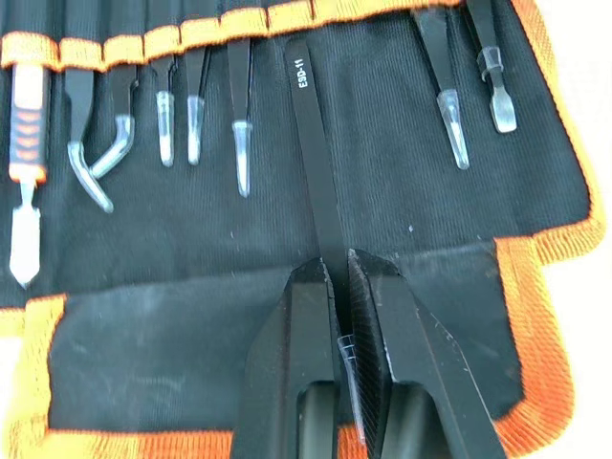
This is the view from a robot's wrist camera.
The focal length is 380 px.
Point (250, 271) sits 116 millimeters from the camera.
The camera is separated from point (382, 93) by 127 millimeters.
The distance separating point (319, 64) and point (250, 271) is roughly 75 millimeters.
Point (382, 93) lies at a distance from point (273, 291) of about 75 millimeters.
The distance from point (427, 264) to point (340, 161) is 42 millimeters.
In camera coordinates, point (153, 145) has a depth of 130 millimeters.
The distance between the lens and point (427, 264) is 112 millimeters.
